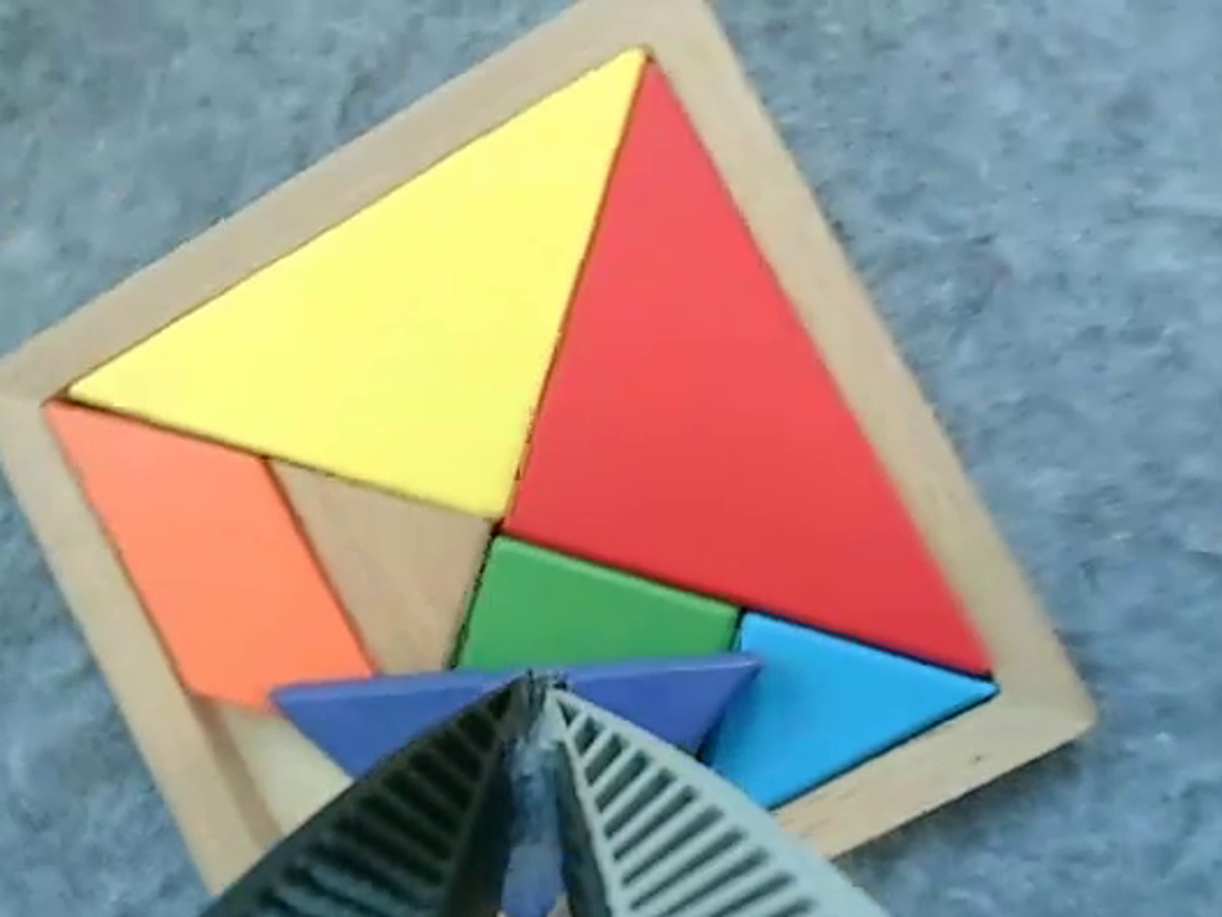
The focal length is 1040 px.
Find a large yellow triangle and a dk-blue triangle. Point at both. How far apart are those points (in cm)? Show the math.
Large yellow triangle: at (379, 359), depth ≈ 14.8 cm
Dk-blue triangle: at (359, 721), depth ≈ 14.5 cm
Offset in the image plane ≈ 5.1 cm
Depth offset = 14.8 − 14.5 = 0.3 cm
Straight-line distance = √(offset in the image plane² + depth offset²) = √(5.1² + 0.3²) = 5.1 cm
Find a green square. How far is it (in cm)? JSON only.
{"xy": [544, 610], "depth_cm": 14.3}
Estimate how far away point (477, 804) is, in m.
0.104
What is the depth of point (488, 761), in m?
0.111
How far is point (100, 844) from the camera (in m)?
0.161
